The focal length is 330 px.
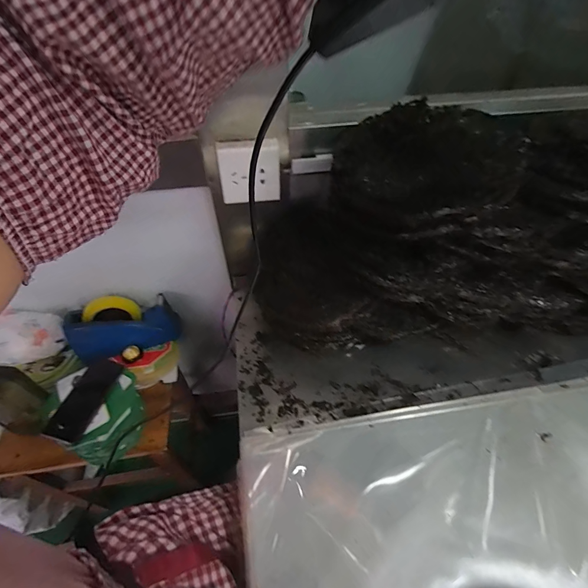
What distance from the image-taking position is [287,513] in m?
0.40

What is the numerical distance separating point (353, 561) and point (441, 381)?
26.5 cm

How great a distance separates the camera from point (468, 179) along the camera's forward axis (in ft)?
1.17

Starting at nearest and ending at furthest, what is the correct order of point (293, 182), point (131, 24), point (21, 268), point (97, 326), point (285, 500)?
point (131, 24) < point (21, 268) < point (285, 500) < point (293, 182) < point (97, 326)

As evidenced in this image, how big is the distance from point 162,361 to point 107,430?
6.46 inches

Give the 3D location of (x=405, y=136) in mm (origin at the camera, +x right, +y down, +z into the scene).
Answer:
(137, -195, 411)

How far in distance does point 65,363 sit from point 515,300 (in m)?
0.83

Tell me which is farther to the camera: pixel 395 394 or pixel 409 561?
pixel 395 394

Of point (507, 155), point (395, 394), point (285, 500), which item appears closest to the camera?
point (507, 155)

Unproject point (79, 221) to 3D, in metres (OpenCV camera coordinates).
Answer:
(-0.115, -0.039, 0.180)

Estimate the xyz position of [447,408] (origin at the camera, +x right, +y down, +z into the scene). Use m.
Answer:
(0.214, 0.159, 0.464)

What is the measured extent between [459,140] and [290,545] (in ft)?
1.66

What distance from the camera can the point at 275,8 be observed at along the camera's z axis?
0.15 meters

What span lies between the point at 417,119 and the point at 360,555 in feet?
1.72

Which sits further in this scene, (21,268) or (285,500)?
(285,500)

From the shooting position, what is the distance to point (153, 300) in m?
0.73

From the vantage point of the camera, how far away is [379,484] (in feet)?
1.36

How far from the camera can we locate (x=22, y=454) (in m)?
0.67

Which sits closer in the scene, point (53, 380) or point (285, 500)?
point (285, 500)

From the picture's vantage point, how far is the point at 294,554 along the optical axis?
0.38 metres

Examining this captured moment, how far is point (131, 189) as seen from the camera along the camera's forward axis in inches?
7.50

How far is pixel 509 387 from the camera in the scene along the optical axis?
1.623 ft

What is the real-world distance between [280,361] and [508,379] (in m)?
0.35
